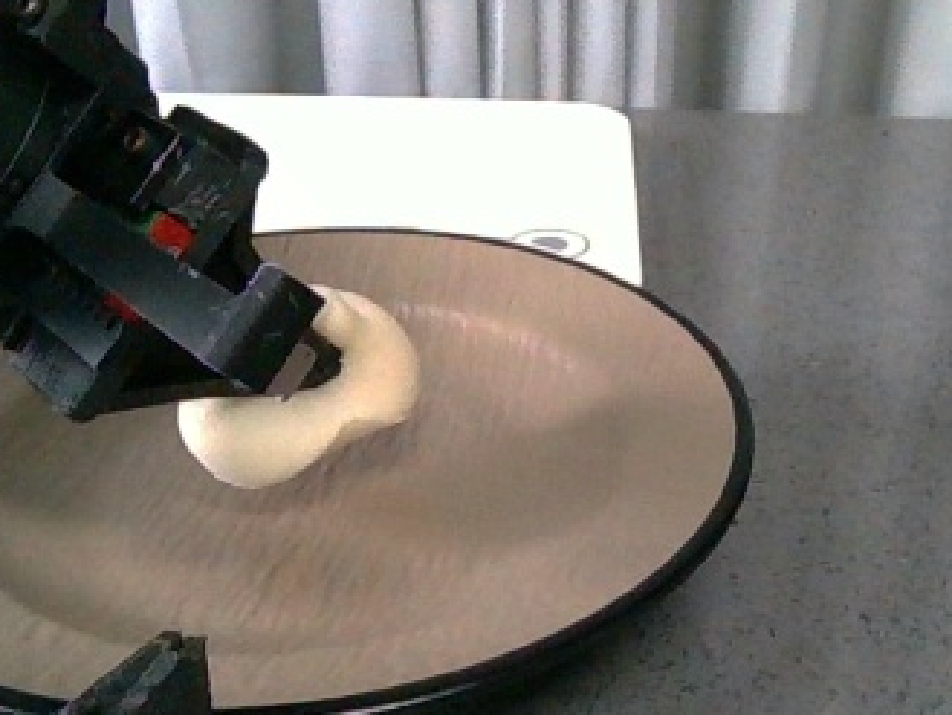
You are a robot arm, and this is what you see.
Suppose the bun gets nudged to the left in the picture; would it end up more centred? No.
In the camera's view, which direction should the gripper travel to reach the bun, right or left? Left.
